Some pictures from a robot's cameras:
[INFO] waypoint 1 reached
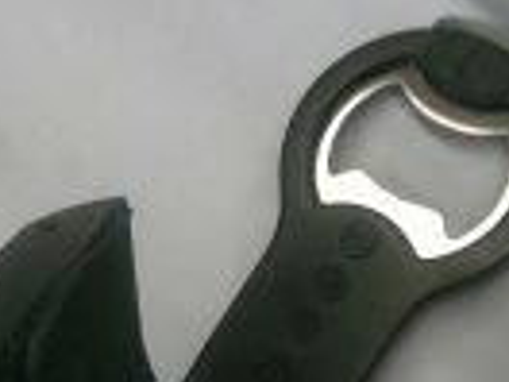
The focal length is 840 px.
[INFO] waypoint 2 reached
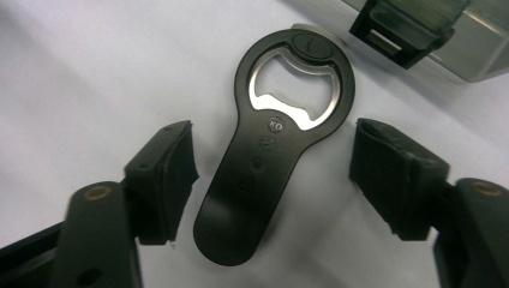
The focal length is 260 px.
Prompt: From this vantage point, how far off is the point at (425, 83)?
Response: roughly 10.4 centimetres

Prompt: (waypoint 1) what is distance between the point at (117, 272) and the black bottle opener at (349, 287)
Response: roughly 5.2 centimetres

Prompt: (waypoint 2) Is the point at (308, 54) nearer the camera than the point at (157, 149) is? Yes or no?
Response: no

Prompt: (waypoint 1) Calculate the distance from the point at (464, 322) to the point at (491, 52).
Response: roughly 4.5 centimetres

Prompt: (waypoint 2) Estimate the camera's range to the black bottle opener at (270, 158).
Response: roughly 9.7 centimetres

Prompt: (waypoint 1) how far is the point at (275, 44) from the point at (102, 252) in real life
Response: roughly 8.5 centimetres

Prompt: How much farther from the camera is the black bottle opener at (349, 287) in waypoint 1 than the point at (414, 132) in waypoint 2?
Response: 2.7 centimetres

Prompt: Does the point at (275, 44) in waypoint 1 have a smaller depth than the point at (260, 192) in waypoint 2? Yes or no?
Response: no

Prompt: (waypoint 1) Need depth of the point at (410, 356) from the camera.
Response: roughly 13.4 centimetres

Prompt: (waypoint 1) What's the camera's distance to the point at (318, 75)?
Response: roughly 15.5 centimetres

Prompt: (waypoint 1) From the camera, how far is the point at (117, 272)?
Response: roughly 8.8 centimetres

